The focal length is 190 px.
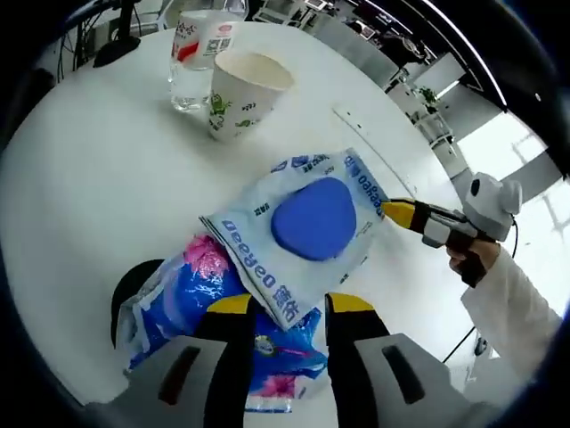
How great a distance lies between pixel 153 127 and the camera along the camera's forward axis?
14.0 cm

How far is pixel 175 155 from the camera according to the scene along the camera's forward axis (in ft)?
0.473

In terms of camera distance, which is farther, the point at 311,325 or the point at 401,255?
the point at 401,255

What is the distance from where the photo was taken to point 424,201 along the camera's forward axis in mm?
372

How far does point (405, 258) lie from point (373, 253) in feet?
0.287

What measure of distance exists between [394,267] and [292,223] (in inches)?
6.97

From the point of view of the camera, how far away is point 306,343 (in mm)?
109

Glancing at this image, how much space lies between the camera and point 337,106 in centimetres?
32.1

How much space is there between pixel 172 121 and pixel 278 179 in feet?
0.432

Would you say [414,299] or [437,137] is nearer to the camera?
[414,299]

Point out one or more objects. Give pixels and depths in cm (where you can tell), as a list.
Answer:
- water bottle [198,53]
- paper cup [242,94]: 11.5 cm
- wet-wipe pack [307,227]: 16.8 cm

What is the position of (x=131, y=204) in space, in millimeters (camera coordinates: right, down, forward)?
(-129, -6, 112)

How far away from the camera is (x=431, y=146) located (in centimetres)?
225.2

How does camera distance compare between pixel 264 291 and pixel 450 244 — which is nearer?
pixel 264 291

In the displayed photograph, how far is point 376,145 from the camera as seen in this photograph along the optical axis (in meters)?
0.334

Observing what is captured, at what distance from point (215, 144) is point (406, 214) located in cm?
22.4

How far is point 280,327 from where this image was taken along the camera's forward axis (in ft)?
0.361

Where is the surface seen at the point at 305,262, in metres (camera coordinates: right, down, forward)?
(0.012, 0.044, 0.159)
